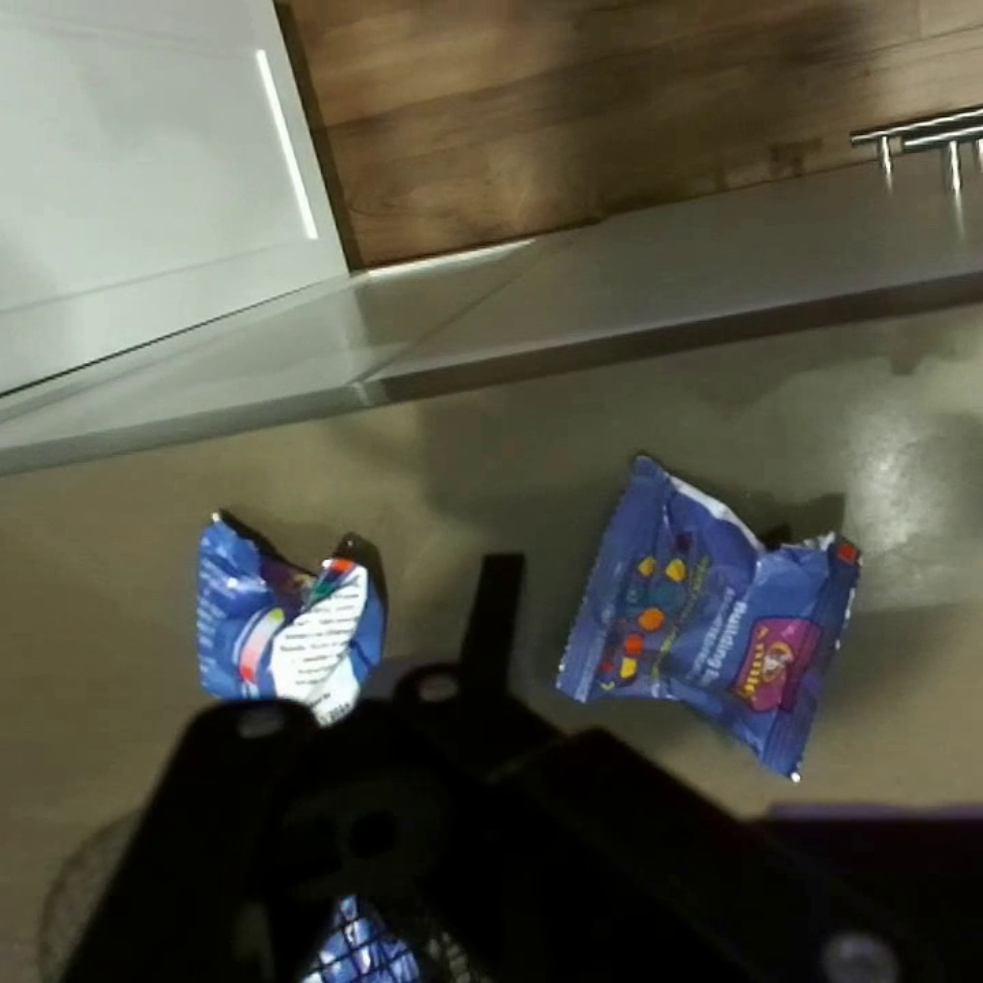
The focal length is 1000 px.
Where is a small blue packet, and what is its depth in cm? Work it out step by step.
Pixel: (711, 619)
Endpoints: (593, 571), (830, 657)
Size in the image = sqrt((830 - 593)**2 + (657 - 571)**2) = 252 px
True size ~ 6.1 cm
Distance = focal length * true size / size in the image = 1000 * 6.1 / 252 = 24.2 cm
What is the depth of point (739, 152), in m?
1.065
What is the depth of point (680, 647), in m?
0.243
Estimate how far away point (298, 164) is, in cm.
110.0
